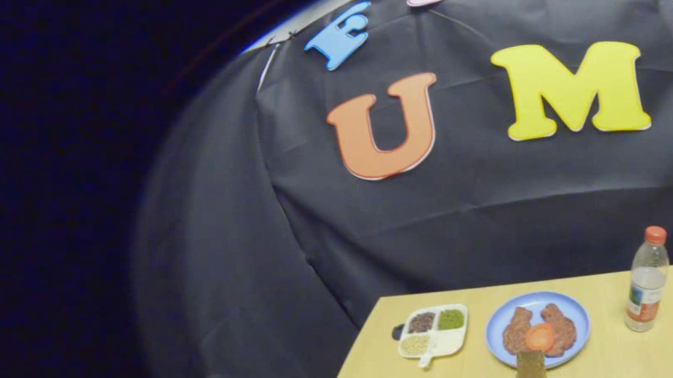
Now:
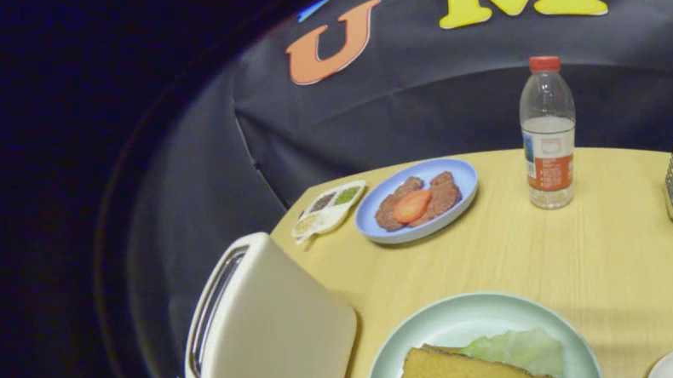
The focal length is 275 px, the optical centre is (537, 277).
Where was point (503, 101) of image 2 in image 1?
[570, 223]
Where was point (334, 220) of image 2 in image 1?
[453, 345]
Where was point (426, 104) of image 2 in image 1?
[500, 226]
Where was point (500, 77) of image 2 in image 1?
[568, 199]
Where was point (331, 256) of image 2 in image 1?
out of view
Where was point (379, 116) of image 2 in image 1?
[453, 233]
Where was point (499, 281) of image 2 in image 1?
out of view
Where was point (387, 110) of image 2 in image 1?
[460, 228]
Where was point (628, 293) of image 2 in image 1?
out of view
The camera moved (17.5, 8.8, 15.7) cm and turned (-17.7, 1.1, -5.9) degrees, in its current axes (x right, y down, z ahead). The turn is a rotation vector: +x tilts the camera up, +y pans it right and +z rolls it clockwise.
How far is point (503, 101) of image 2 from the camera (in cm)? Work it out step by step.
In image 1: (570, 223)
Lens distortion: too large to triangulate
Estimated depth ≈ 48.6 cm
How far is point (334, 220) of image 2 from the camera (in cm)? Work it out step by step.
In image 1: (453, 345)
Lens distortion: too large to triangulate
Estimated depth ≈ 37.8 cm
